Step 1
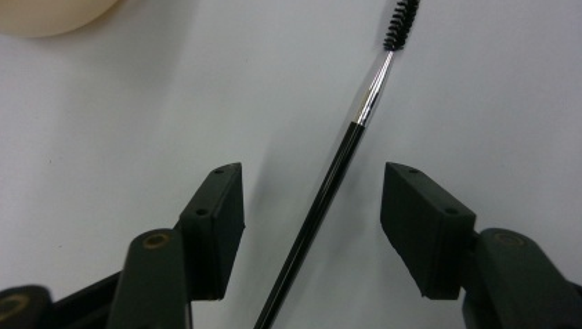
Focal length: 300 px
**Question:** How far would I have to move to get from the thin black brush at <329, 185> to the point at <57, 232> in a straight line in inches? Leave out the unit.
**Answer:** 5.0

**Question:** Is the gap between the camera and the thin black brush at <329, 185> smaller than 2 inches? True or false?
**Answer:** False.

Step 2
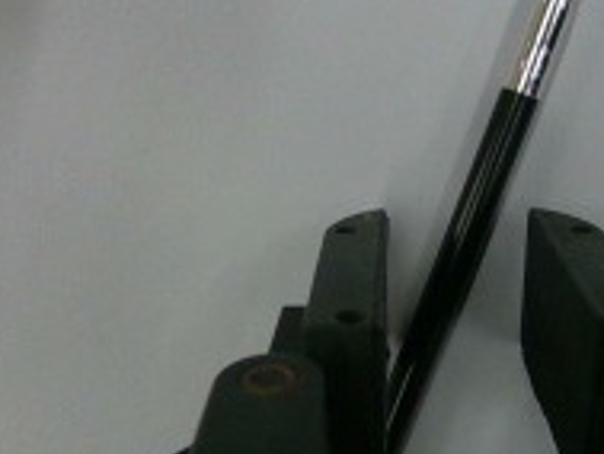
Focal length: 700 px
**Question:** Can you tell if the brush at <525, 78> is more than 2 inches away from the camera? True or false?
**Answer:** True.

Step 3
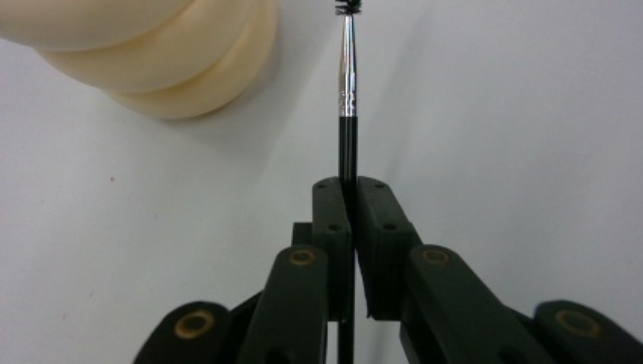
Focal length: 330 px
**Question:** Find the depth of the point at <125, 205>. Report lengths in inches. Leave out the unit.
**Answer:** 7.0

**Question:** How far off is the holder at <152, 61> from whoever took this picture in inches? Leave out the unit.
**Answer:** 4.8

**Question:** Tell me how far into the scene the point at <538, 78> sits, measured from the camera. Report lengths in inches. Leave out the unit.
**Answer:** 6.6

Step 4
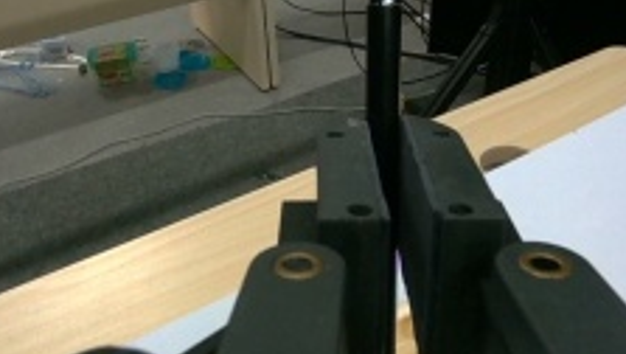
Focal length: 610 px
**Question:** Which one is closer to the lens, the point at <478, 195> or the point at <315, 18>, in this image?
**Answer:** point at <478, 195>

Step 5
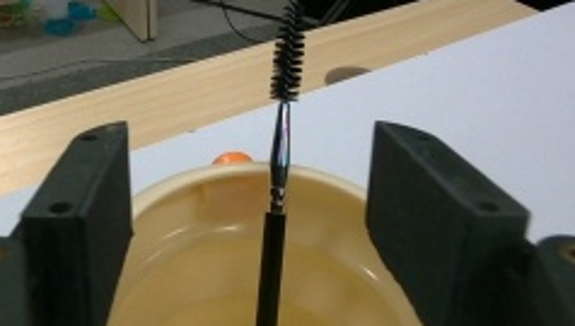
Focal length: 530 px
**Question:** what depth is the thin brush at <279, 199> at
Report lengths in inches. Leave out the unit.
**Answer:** 5.6

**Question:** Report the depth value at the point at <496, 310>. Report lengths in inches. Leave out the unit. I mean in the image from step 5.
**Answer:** 3.2

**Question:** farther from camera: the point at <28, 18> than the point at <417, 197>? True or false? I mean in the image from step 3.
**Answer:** False.

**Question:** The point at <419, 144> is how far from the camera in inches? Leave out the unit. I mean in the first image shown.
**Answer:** 4.7

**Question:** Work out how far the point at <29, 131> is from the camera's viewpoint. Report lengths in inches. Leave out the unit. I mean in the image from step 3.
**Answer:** 7.4

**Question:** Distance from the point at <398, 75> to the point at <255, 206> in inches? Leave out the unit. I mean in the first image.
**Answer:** 3.1

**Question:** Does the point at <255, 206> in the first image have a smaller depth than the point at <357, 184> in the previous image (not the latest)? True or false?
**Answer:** False.

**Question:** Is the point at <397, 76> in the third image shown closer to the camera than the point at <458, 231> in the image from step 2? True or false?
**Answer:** False.

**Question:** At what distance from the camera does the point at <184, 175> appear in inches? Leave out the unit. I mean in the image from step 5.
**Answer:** 5.8

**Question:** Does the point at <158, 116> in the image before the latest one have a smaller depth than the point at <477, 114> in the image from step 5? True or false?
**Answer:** False.

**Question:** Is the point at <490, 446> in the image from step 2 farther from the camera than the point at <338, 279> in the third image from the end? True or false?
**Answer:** True.

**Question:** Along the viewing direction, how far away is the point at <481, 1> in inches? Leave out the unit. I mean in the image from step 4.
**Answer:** 57.6

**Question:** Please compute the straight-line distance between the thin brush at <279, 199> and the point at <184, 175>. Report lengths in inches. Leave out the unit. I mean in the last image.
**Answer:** 1.1

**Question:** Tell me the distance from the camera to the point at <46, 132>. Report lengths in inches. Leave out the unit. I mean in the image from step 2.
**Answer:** 4.9

